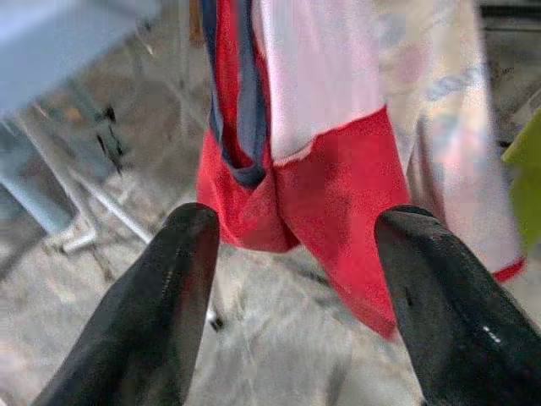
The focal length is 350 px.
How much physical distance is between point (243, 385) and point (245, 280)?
237 mm

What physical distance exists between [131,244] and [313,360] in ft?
1.988

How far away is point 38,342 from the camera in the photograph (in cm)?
85.9

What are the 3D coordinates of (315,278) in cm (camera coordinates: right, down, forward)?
(10.5, 18.8, 84.2)

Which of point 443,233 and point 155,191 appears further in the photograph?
point 155,191

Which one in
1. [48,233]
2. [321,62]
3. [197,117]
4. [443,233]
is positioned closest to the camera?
[443,233]

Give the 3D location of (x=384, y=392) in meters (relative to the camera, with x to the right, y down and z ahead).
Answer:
(0.223, 0.380, 0.683)

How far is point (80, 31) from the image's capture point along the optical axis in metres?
0.265

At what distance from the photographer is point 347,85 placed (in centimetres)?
19.6

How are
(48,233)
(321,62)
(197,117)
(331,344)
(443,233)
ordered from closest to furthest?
(443,233)
(321,62)
(331,344)
(197,117)
(48,233)

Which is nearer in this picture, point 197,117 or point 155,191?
point 197,117

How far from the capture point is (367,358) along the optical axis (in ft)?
2.371

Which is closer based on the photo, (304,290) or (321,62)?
(321,62)

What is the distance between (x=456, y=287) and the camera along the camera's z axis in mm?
61

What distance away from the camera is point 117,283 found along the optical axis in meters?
0.063

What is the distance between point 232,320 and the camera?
81.8cm

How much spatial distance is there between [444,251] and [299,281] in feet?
2.621

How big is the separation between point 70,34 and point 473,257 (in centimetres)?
30.7

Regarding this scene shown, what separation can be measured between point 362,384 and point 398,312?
2.350 feet

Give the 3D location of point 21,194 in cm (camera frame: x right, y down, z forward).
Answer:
(-73.5, -2.3, 99.8)

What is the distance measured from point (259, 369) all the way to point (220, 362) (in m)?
0.092

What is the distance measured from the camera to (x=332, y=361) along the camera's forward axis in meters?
0.730

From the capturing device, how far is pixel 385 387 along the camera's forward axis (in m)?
0.686
